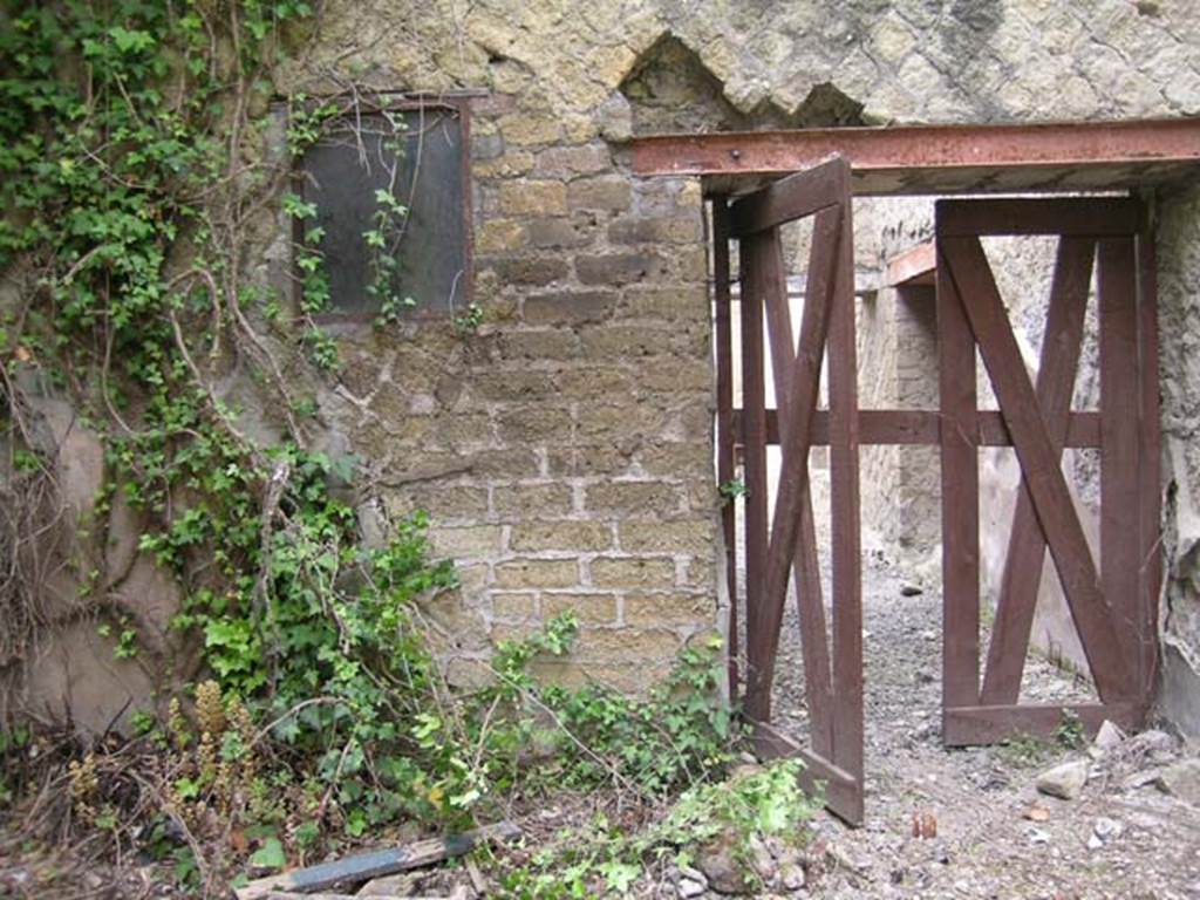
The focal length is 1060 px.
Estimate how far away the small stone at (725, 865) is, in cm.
331.4
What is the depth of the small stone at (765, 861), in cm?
337.8
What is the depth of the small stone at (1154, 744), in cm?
419.5
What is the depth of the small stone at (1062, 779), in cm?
395.3
